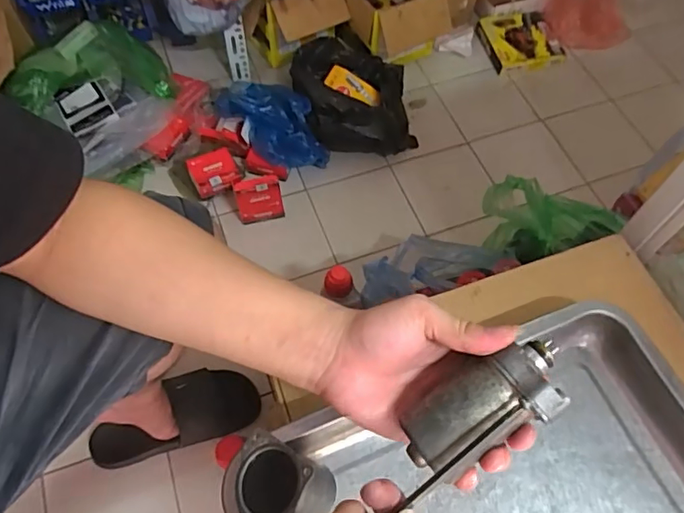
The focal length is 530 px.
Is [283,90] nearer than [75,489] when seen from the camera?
No

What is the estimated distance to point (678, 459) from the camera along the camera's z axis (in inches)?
18.49

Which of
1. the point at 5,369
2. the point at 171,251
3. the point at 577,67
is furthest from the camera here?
the point at 577,67

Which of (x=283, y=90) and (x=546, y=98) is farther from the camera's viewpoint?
(x=546, y=98)

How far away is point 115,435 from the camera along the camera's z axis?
2.824 ft

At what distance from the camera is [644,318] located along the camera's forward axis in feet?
1.76

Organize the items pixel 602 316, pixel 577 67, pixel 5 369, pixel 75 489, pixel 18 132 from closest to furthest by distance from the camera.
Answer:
pixel 18 132, pixel 5 369, pixel 602 316, pixel 75 489, pixel 577 67

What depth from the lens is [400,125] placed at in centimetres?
114.9

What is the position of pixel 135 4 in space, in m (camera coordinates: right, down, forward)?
(-0.517, -0.632, 1.334)

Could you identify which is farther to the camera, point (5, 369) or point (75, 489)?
point (75, 489)

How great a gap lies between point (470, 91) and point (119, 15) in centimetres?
91.0

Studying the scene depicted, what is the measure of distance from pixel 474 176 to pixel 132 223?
3.101ft

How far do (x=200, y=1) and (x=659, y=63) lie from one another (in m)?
1.09

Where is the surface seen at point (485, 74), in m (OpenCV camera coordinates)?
(0.358, -0.456, 1.334)

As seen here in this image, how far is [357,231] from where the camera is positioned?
1.17 metres

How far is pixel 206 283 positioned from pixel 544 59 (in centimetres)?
126.4

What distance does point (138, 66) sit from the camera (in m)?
1.13

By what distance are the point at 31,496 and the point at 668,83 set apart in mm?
1595

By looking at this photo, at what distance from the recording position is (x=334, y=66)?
3.997ft

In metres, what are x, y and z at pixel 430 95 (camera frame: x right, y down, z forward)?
(0.216, -0.393, 1.298)

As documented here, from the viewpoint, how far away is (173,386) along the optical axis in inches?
35.32

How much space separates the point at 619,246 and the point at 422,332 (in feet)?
1.14

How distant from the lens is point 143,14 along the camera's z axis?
4.348 feet
